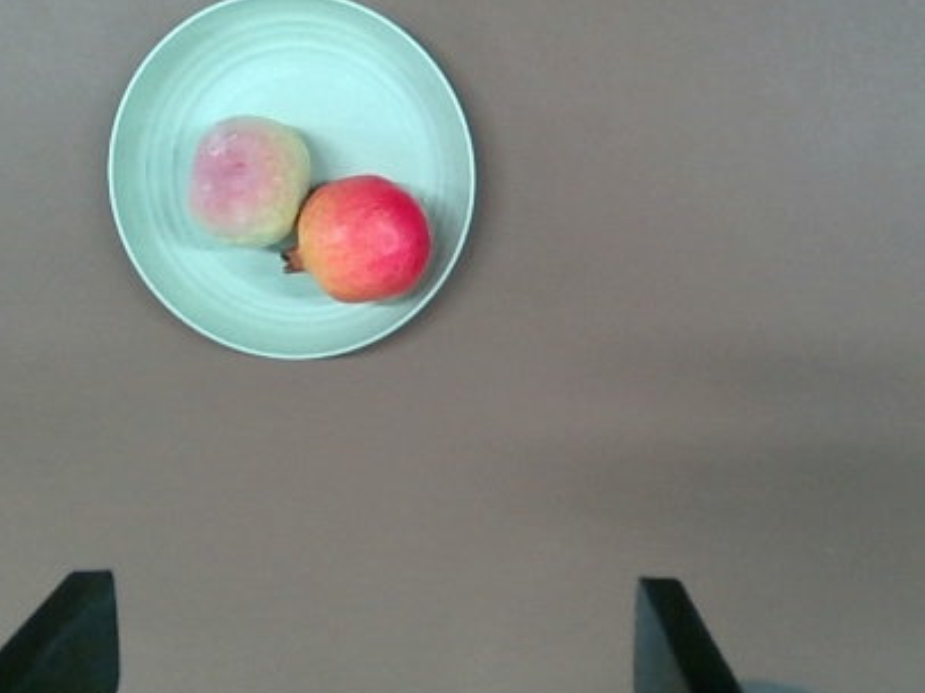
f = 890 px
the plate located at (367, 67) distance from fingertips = 433 millimeters
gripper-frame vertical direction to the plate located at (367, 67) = up
